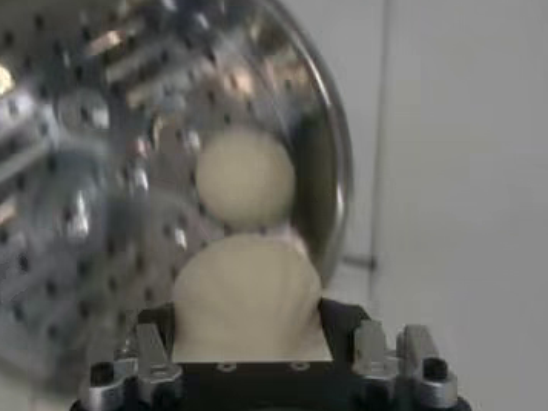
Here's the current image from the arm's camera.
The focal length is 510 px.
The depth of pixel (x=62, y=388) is 0.284 m.
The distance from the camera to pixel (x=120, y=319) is 0.349 m.
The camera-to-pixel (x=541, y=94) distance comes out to 0.498 m.
